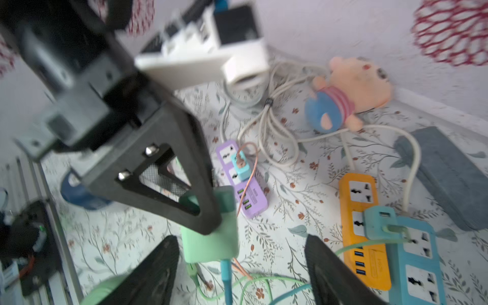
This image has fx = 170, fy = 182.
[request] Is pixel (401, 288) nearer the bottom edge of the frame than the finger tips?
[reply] Yep.
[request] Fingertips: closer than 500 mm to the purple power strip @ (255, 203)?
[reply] yep
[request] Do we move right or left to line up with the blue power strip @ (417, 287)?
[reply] Confirmed: right.
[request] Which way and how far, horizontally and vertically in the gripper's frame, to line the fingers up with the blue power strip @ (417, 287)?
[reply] Aligning the claw with the blue power strip @ (417, 287) in the gripper frame takes 242 mm right and 177 mm down.
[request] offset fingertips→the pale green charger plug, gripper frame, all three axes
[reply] About 19 mm left, 19 mm down and 13 mm forward.
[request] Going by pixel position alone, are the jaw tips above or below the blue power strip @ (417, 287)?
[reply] The jaw tips appear above the blue power strip @ (417, 287) in the image.
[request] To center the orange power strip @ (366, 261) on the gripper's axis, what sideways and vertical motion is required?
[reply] The alignment correction needed for the orange power strip @ (366, 261) in the gripper's own frame is 187 mm right and 168 mm down.
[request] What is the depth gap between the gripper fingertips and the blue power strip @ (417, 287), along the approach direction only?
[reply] About 71 mm along the axis.
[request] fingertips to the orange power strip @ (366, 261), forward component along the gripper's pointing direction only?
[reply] 99 mm more.
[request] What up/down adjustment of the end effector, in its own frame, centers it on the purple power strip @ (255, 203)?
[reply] The TCP, moving up or down in the gripper's own frame to center on the purple power strip @ (255, 203), needs to go 142 mm down.
